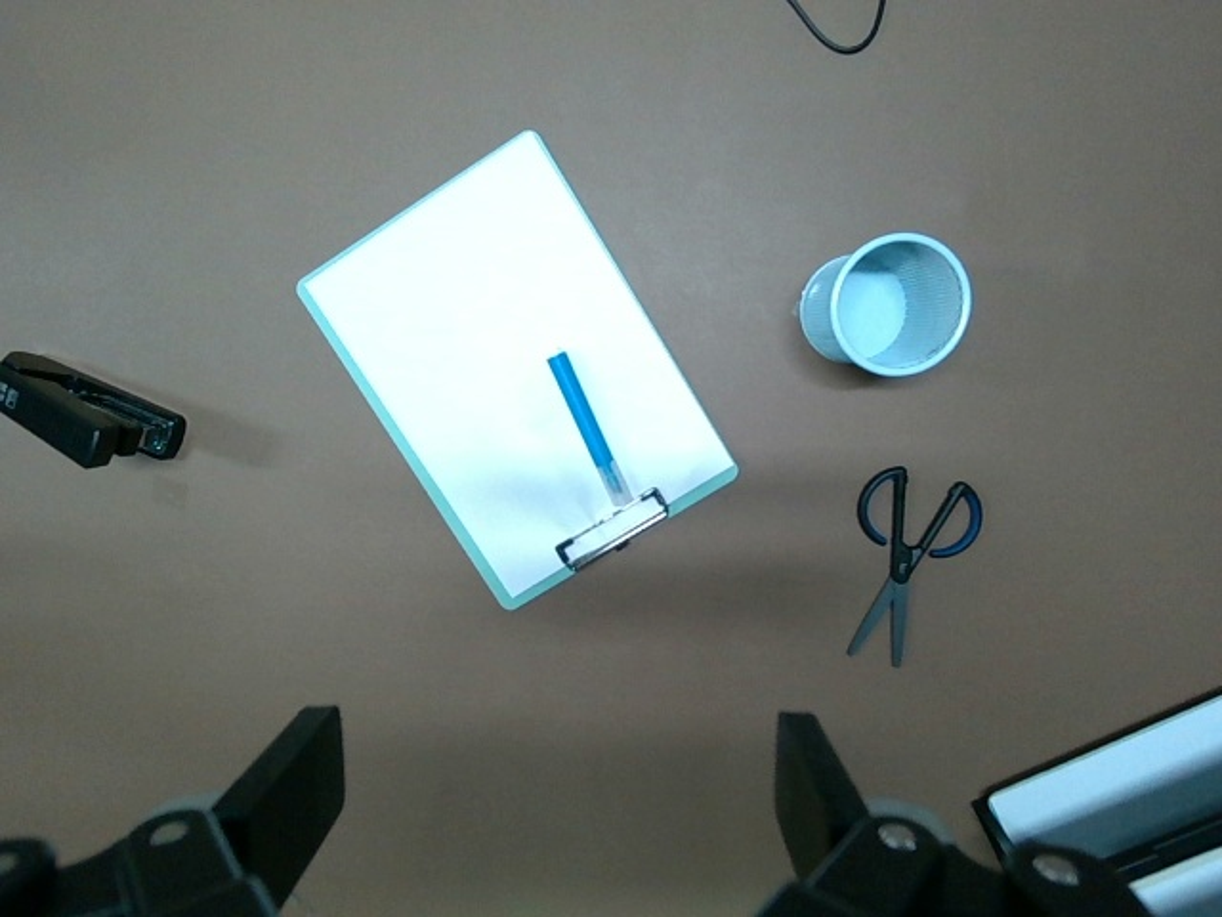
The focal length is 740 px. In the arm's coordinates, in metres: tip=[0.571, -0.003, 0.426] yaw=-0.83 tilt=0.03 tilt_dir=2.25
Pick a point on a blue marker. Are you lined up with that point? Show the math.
Blue marker: at (617, 488)
Going straight down, the gripper lands at: (615, 477)
Offset right in the picture ≈ 0.002 m
Offset up in the picture ≈ -0.008 m
Picture right, in the arm's axes = (cos(yaw), sin(yaw)) = (cos(-0.83), sin(-0.83)) = (0.675, -0.738)
Picture up, in the arm's axes = (-sin(yaw), cos(yaw)) = (0.738, 0.675)
Move = offset right * picture right + offset up * picture up = 0.002 * (0.675, -0.738) + (-0.008) * (0.738, 0.675) = (-0.005, -0.007) m
Target = tip + move = (0.571, -0.003) + (-0.005, -0.007) = (0.566, -0.010) m
Distance to move = sqrt((-0.005)^2 + (-0.007)^2) = 0.009 m
Lined up (within 0.02 m)? 0.009 < 0.02, so yes
